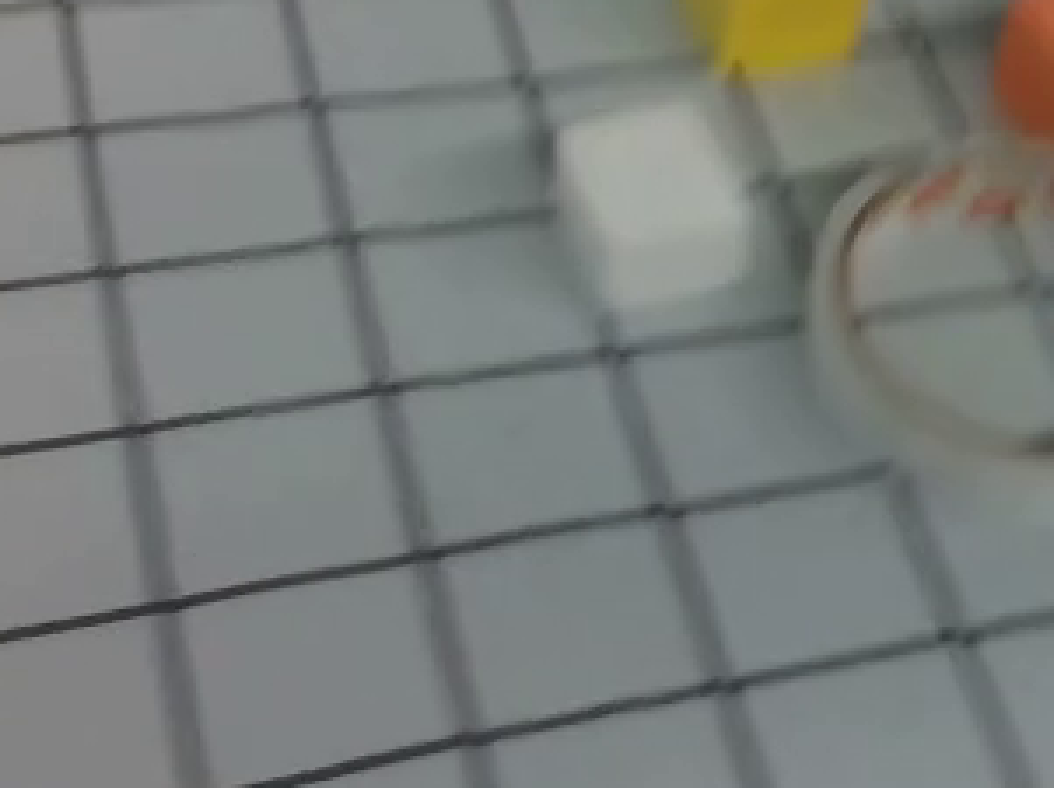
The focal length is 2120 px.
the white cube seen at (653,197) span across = 3.8 cm
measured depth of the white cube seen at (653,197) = 43.8 cm
